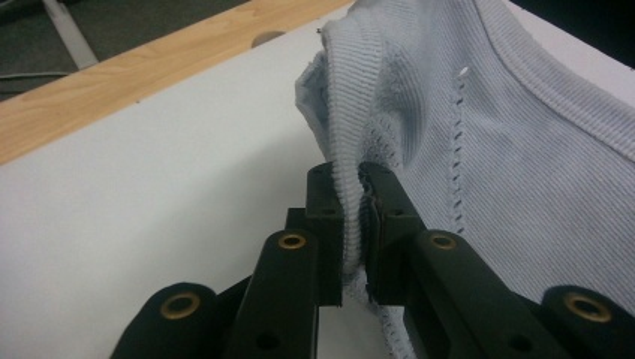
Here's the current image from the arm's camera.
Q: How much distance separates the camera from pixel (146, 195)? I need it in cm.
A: Around 23.4 centimeters.
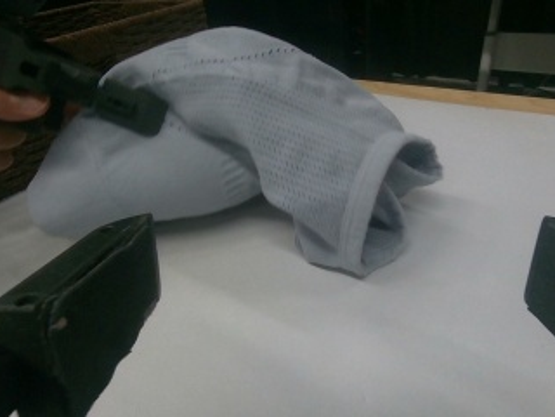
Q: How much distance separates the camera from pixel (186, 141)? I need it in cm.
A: Around 25.0 centimeters.
